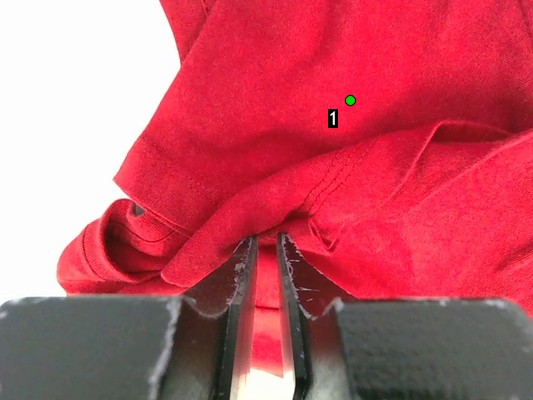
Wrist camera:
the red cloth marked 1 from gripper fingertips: 7.0 cm
